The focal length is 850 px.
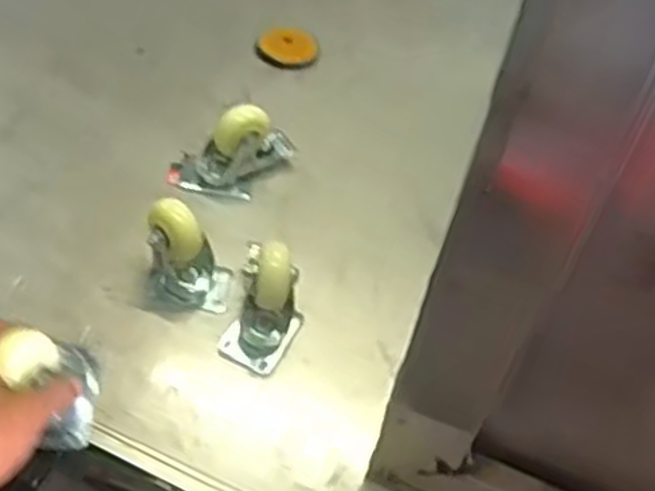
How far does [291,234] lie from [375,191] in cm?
13.0

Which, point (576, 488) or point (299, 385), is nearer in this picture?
point (576, 488)

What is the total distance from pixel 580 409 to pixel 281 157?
51.2 cm

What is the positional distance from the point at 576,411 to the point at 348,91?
2.022 feet

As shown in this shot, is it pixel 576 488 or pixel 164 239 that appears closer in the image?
pixel 576 488

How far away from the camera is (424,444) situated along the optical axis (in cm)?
74.5

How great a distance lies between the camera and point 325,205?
1.038m

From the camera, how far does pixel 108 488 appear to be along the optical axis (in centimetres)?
144.5

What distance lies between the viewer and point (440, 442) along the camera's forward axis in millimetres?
741

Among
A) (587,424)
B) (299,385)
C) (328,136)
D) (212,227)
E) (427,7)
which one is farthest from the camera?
(427,7)

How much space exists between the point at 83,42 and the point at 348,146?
0.392m

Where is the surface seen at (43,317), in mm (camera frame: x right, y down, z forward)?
(-297, 75, 881)

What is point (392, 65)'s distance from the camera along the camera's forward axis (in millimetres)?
1219

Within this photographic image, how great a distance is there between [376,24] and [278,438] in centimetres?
69.8

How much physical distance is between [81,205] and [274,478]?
1.236 ft

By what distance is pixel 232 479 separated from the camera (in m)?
0.800

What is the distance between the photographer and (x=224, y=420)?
0.841 metres

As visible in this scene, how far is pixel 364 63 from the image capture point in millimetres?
1215

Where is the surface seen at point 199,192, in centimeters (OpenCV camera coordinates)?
(-15.4, -6.4, 101.2)

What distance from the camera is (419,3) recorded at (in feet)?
4.360

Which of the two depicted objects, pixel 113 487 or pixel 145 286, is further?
pixel 113 487

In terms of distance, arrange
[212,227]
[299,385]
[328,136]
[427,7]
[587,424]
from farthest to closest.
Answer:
[427,7]
[328,136]
[212,227]
[299,385]
[587,424]

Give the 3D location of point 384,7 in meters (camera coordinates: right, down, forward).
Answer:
(0.090, -0.374, 1.314)
